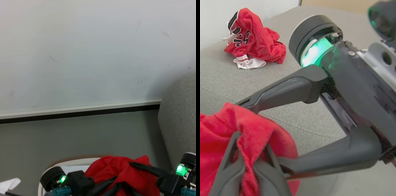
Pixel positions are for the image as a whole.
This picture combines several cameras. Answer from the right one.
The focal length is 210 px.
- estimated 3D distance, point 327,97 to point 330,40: 4.3 cm
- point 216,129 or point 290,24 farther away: Point 290,24
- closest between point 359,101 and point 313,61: Point 359,101
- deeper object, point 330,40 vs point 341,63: Point 330,40
